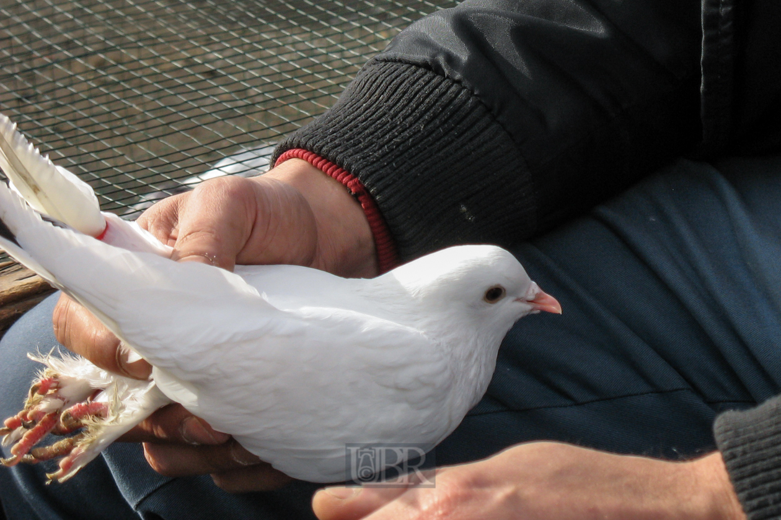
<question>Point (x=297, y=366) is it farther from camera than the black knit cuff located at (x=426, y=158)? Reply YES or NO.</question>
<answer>NO</answer>
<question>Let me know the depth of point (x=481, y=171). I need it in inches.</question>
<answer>Around 20.6in</answer>
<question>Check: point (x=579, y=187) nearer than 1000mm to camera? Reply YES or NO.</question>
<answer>YES</answer>
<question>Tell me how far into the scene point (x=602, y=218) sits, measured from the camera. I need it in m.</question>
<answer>Around 0.524m</answer>
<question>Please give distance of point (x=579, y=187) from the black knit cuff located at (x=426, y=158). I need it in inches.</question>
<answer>Around 3.2in</answer>
